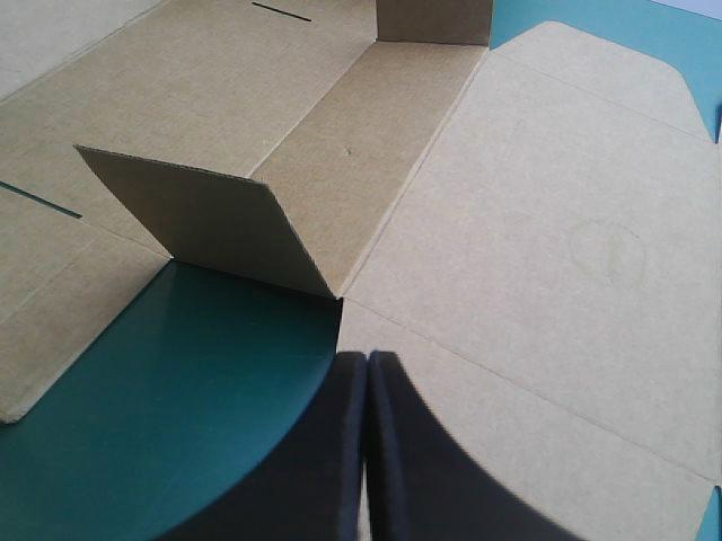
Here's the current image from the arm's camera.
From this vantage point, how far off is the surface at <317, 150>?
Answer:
The range from the camera to the surface at <317, 150> is 38.2 cm.
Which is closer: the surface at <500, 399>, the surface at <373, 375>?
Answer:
In the depth comparison of the surface at <500, 399> and the surface at <373, 375>, the closer one is the surface at <373, 375>.
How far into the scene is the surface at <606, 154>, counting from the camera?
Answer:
From the look of it, the surface at <606, 154> is 39.8 cm from the camera.
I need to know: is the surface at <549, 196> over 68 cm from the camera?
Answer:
No.
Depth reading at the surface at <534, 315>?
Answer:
In this image, the depth of the surface at <534, 315> is roughly 30.2 cm.
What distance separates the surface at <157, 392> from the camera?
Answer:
From the look of it, the surface at <157, 392> is 26.3 cm from the camera.
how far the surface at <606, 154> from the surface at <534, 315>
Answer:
The distance from the surface at <606, 154> to the surface at <534, 315> is 16.2 cm.
